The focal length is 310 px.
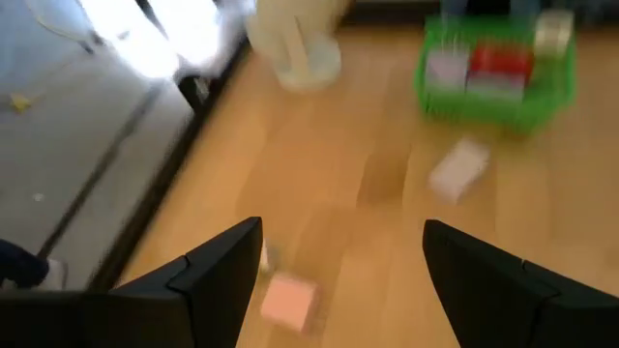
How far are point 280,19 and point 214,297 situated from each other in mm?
367

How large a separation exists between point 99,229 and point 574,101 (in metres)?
1.753

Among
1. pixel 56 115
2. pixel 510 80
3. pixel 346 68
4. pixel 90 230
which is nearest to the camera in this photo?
pixel 510 80

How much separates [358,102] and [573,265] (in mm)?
290

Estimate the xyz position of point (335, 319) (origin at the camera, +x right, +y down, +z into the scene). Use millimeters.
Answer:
(21, 133, 292)

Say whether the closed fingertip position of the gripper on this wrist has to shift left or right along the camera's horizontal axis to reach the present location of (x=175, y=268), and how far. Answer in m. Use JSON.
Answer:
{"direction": "left", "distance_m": 0.040}

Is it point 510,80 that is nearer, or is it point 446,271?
point 446,271

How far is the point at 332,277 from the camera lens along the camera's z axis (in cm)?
31.3

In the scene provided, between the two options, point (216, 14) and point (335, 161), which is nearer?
point (335, 161)

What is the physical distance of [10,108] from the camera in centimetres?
215.9

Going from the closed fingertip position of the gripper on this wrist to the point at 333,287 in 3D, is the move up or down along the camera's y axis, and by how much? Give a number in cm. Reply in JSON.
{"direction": "down", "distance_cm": 9.0}

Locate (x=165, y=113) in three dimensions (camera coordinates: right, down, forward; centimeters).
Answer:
(-85.9, -37.3, 182.7)

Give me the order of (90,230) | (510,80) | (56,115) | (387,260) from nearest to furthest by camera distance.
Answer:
(387,260) → (510,80) → (90,230) → (56,115)

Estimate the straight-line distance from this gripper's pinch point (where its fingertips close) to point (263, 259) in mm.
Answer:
215

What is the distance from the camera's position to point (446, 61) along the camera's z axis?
1.179ft

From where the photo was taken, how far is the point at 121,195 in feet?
5.109

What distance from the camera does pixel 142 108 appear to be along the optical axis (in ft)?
6.223

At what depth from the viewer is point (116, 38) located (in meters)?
2.424

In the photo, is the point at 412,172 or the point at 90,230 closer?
the point at 412,172

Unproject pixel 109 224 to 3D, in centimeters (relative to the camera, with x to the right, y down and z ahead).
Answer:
(-96.2, 22.6, 147.3)

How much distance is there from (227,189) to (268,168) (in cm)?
5.7

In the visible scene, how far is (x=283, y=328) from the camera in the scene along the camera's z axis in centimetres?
29.6

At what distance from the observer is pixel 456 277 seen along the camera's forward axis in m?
0.084

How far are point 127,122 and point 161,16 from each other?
113.3 cm

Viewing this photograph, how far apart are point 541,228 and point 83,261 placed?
169.0cm

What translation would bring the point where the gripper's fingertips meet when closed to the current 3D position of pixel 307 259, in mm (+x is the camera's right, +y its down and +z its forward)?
(-16, 67, 218)

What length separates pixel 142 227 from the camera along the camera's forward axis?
0.382 m
